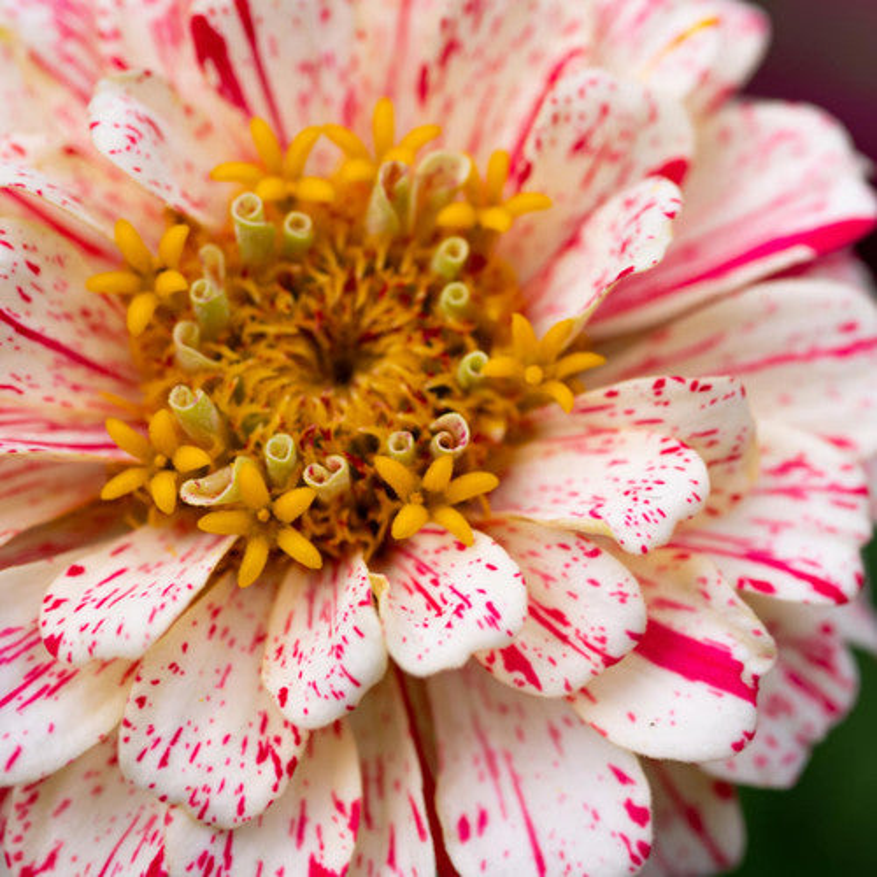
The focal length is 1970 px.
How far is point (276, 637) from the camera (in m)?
0.105
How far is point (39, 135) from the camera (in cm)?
11.0
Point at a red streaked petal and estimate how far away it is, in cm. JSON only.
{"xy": [565, 611], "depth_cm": 10.2}
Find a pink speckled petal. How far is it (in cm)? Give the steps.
Position in the image: (211, 713)
Edges: (206, 821), (225, 576)
Apparent size = √((225 - 206)² + (821 - 576)²) = 246 px
Actual size ≈ 1.3 cm
Depth = focal length × actual size / apparent size = 1970 × 1.3 / 246 = 10.4 cm
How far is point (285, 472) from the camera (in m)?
0.107
